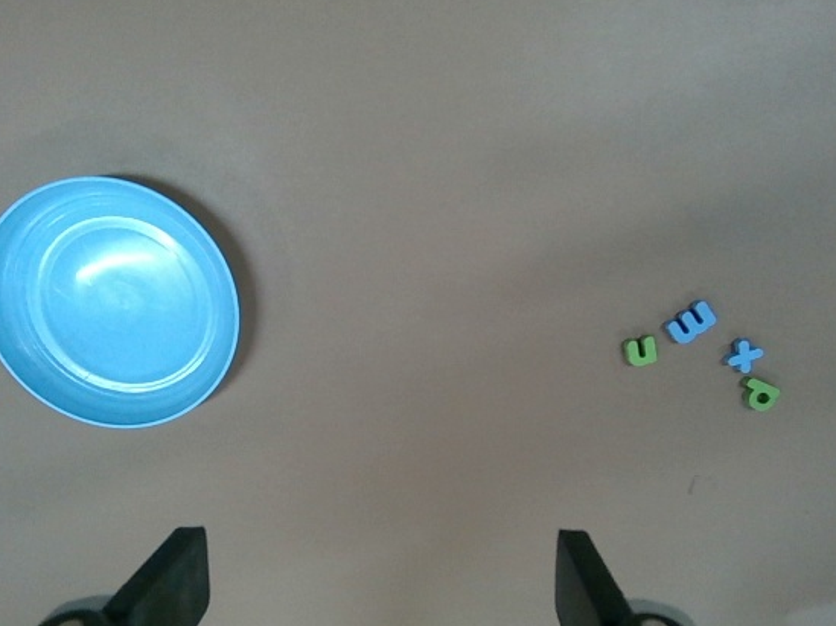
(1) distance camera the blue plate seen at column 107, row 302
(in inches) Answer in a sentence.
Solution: The blue plate seen at column 107, row 302 has a depth from the camera of 18.6 in.
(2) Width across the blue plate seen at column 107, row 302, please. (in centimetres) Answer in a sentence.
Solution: The real-world width of the blue plate seen at column 107, row 302 is close to 20.0 cm.
